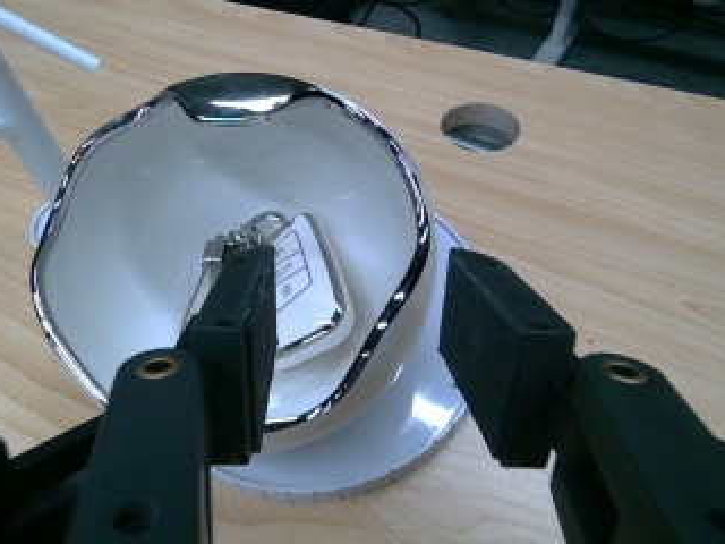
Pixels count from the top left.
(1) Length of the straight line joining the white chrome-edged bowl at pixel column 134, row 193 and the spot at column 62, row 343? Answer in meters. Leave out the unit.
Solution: 0.073
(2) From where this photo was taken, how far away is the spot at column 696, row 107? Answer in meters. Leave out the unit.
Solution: 0.328
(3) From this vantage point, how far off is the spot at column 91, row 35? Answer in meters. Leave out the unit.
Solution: 0.415
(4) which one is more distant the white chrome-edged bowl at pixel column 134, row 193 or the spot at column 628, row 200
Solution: spot at column 628, row 200
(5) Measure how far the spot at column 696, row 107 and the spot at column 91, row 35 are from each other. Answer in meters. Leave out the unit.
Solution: 0.470
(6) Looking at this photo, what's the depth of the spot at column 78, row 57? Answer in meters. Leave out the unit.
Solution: 0.185
